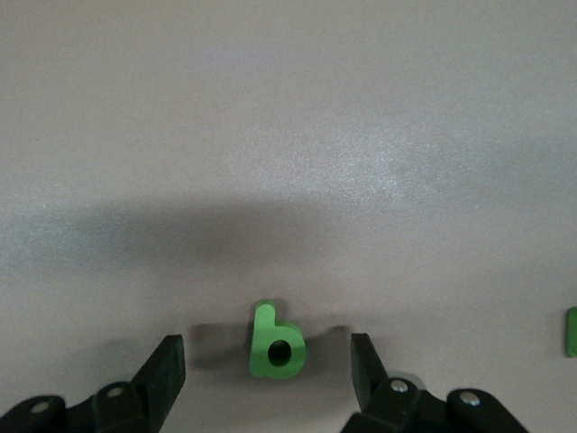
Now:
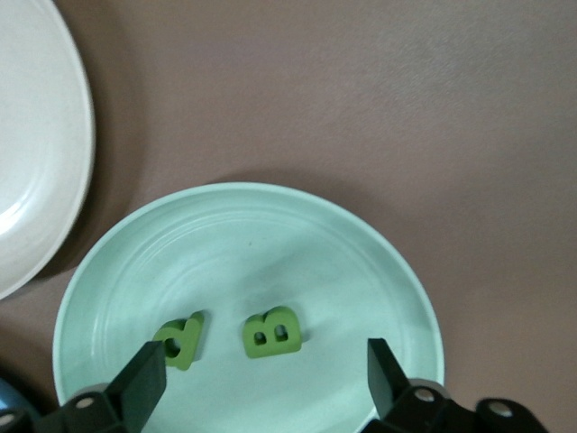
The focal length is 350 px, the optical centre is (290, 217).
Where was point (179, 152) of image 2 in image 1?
out of view
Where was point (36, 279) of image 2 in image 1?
out of view
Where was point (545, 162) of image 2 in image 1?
out of view
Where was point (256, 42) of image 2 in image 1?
out of view
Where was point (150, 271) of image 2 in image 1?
out of view
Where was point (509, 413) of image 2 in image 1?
on the gripper
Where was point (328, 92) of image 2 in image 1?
out of view
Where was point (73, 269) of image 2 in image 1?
out of view
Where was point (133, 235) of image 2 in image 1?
out of view
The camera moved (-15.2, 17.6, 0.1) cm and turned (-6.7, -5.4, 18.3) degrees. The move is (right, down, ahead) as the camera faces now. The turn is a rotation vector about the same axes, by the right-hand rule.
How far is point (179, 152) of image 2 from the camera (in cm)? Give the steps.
In image 1: out of view, so can't triangulate
Depth by eye ~ 19.1 cm
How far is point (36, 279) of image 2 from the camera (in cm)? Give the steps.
In image 1: out of view, so can't triangulate
Depth by eye ~ 20.7 cm
